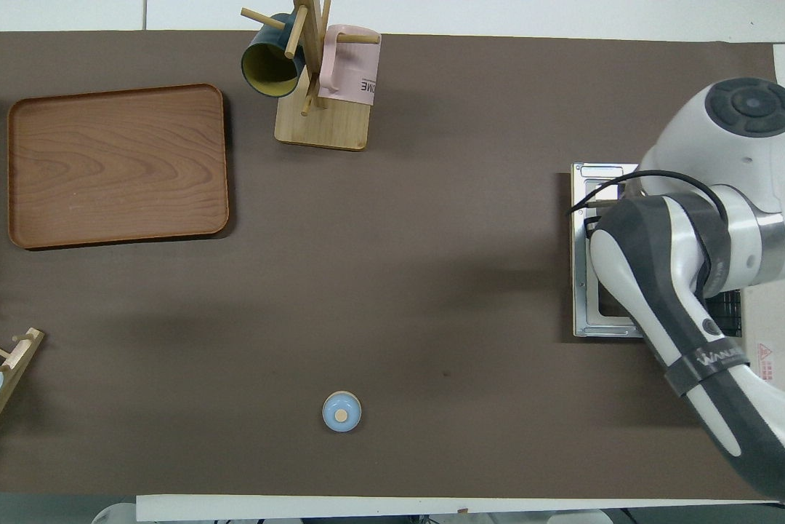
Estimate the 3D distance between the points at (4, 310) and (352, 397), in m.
0.605
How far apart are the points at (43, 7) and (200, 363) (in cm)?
69.5
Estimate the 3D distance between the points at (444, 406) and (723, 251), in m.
0.528
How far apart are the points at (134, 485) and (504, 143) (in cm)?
84.8
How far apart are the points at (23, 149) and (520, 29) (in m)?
0.900
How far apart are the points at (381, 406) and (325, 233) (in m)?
0.307
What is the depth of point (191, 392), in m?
0.834
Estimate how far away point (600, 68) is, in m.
0.886
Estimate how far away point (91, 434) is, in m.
0.816
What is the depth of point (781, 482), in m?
0.327
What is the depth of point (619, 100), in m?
0.879
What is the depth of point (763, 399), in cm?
34.2
